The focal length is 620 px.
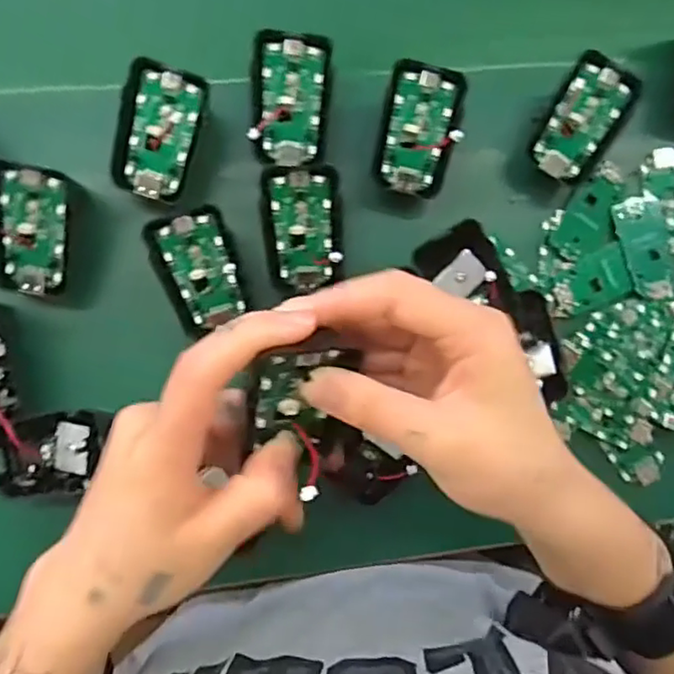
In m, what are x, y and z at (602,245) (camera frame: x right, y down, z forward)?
(0.168, -0.058, 0.385)

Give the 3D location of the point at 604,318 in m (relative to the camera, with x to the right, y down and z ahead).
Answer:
(0.169, -0.011, 0.383)

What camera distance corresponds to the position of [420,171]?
36.5cm

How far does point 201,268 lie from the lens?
0.353 meters

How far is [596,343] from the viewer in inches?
14.72

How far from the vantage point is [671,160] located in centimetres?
38.8

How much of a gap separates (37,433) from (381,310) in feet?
0.754

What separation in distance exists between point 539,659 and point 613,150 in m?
0.342

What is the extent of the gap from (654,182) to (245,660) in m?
0.365

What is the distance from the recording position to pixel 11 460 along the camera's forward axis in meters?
0.361

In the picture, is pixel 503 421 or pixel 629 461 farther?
pixel 629 461

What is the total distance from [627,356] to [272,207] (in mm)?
228

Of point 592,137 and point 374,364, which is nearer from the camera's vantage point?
point 374,364

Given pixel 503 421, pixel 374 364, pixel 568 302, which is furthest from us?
pixel 568 302

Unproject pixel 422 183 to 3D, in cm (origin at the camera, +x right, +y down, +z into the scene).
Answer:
(5.0, -8.9, 36.5)

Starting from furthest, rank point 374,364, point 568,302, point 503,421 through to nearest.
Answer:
1. point 568,302
2. point 374,364
3. point 503,421

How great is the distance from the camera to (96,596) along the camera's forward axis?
0.247 meters

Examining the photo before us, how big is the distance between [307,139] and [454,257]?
10.8cm

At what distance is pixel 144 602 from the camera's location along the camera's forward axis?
0.247 meters

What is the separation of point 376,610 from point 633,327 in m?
0.231

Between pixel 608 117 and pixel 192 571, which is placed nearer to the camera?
pixel 192 571

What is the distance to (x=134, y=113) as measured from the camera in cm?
35.3

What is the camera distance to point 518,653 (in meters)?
0.240
